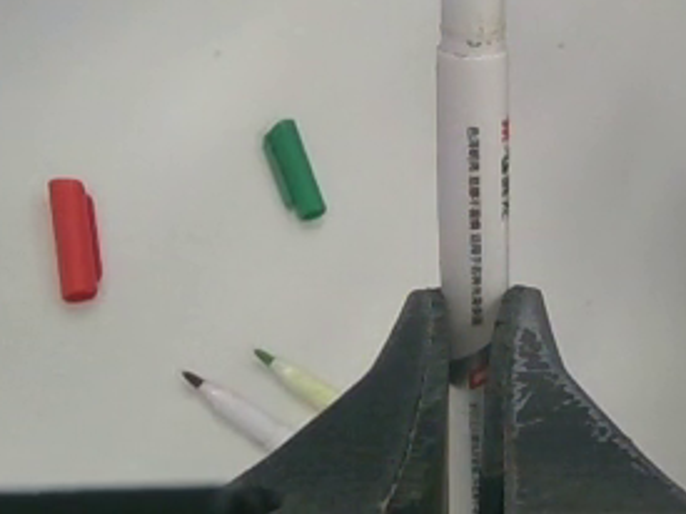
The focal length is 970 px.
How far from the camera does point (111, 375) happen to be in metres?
0.334

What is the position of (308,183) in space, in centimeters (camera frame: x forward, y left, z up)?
(39.0, 1.3, 2.9)

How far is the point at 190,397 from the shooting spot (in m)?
0.342

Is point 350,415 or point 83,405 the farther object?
point 83,405

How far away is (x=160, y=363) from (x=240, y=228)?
0.062 m

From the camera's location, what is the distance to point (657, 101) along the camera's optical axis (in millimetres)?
538

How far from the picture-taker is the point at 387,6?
0.473 metres

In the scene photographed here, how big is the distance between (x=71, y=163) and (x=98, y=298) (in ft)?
0.170

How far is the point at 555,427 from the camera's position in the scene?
9.6 cm

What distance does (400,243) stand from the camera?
1.341 ft

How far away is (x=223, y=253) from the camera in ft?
1.220

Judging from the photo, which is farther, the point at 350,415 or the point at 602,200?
the point at 602,200

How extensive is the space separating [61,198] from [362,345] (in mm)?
118

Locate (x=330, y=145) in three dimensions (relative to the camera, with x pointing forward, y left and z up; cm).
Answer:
(41.6, 0.5, 4.7)

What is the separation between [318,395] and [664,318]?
7.53 inches

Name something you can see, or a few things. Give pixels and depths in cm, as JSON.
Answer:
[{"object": "red cap", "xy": [76, 238], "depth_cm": 34.1}, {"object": "green cap", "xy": [295, 168], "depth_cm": 39.2}, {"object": "silver-grey pen", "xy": [472, 116], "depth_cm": 12.6}]

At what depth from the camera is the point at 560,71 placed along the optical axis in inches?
20.03

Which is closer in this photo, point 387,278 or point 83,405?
point 83,405
